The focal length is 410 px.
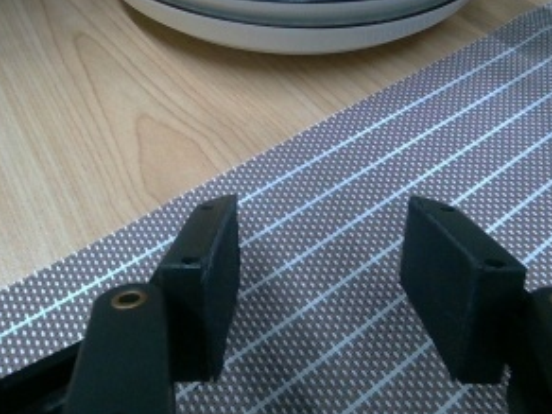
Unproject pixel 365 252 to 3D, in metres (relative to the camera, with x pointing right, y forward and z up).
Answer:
(0.026, 0.118, -0.013)

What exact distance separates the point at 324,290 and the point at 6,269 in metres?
0.089

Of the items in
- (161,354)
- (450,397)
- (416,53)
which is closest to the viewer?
(161,354)

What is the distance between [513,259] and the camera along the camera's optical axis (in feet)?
0.224

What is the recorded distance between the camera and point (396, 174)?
13.3 cm

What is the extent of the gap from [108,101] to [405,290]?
121mm

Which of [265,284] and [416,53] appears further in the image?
[416,53]

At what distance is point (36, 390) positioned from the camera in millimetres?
61

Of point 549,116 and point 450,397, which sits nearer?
point 450,397

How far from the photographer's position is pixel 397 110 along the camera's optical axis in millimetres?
149

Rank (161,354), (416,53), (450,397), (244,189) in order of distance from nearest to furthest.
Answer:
(161,354) < (450,397) < (244,189) < (416,53)

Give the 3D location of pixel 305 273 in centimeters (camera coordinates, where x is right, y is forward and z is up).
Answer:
(0.8, 11.4, -1.8)

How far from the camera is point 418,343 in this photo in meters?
0.103

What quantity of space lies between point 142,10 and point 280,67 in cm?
5.3

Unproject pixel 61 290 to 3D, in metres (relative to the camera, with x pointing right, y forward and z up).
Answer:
(-0.058, 0.111, -0.023)

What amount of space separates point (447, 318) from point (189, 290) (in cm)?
4.8

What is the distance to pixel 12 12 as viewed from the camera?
0.597 ft

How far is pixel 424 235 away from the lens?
86mm

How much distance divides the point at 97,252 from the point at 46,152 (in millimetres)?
46

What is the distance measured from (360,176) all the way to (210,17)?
6.8cm

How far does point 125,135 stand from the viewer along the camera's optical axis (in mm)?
142

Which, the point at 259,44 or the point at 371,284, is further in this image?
the point at 259,44

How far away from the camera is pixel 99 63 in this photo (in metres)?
0.163
